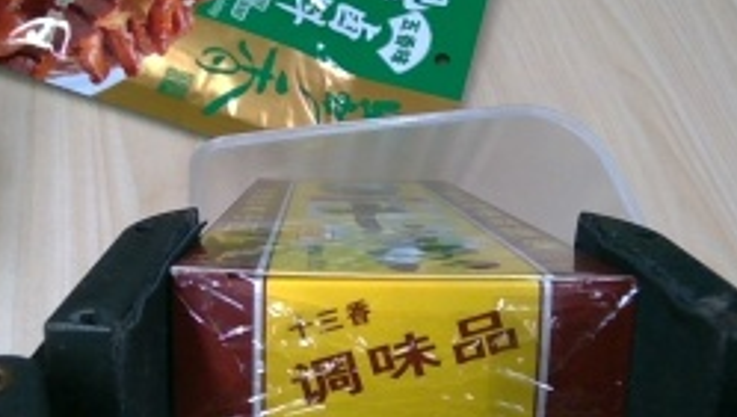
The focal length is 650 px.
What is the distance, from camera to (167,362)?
7.6 centimetres

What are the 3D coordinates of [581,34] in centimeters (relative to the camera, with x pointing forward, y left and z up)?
(36.4, -11.7, 9.6)

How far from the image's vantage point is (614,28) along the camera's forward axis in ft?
1.215

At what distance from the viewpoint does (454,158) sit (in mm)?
218

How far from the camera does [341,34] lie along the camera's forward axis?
321 millimetres

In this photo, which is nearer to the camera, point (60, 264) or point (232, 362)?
point (232, 362)

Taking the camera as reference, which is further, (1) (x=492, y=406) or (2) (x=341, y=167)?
(2) (x=341, y=167)

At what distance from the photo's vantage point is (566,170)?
0.212 m

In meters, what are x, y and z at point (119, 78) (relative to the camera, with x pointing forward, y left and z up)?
(0.286, 0.114, 0.060)

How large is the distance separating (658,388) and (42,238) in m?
0.239

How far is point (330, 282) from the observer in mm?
75

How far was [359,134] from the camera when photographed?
0.195 meters

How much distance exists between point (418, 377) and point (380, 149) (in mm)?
131

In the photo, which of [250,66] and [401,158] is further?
[250,66]

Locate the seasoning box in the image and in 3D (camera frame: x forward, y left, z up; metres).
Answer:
[404, 347], at (0.077, -0.004, -0.017)

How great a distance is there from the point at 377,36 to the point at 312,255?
0.851ft

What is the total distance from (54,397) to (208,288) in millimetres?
20

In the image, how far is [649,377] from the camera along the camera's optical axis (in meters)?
0.079
